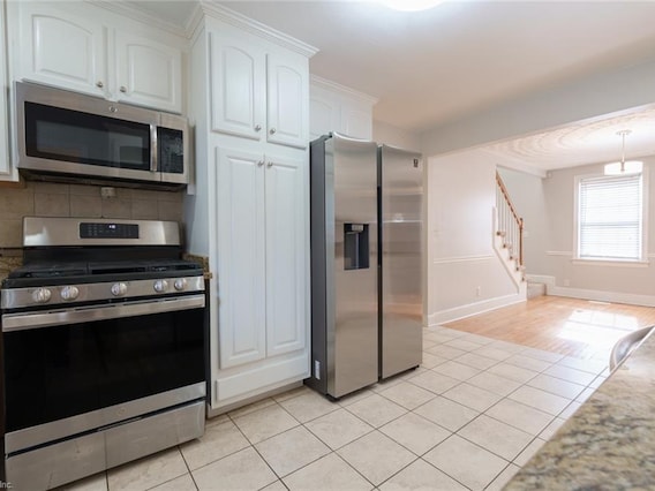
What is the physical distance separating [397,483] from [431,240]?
3.08 metres

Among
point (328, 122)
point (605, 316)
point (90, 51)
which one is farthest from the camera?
point (605, 316)

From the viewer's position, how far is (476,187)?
16.1ft

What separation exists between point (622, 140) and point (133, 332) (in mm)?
6108

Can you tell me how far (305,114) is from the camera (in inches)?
96.8

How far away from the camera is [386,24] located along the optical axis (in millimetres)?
2145

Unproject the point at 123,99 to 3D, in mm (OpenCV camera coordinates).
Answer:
(-1202, -865, 2034)

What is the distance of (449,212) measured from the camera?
449 cm

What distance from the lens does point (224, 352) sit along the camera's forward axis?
211cm

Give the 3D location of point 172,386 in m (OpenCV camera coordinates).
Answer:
(-0.84, 0.77, 1.86)

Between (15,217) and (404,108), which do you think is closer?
(15,217)

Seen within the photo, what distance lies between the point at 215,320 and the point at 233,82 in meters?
1.50

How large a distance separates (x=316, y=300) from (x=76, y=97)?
1857 mm

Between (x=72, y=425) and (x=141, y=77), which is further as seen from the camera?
(x=141, y=77)

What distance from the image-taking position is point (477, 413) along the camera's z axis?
2152 mm

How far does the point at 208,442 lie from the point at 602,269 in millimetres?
6864

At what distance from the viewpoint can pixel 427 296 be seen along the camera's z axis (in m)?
4.17

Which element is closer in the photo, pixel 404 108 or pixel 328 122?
pixel 328 122

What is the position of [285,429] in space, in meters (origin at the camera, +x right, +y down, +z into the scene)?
(-0.25, 1.11, 2.03)

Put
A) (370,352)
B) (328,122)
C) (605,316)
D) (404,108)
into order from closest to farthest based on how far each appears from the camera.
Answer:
(370,352) < (328,122) < (404,108) < (605,316)

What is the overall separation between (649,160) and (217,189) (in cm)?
687

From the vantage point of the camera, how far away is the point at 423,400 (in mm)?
2347

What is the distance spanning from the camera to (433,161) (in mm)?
4284
